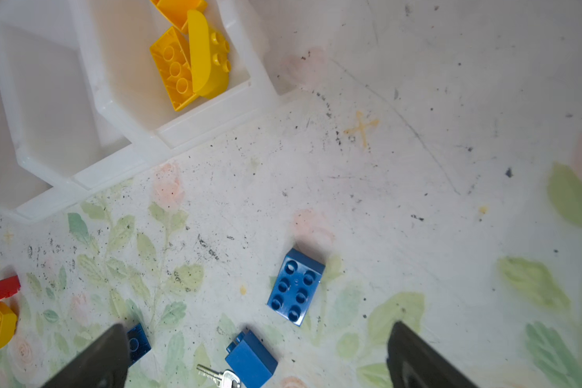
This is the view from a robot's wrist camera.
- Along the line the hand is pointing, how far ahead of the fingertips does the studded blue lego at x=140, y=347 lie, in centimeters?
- About 12.9 cm.
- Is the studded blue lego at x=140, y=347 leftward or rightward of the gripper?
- Left.
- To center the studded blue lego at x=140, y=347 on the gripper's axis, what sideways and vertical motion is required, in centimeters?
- Left: 13.6 cm; down: 20.3 cm.
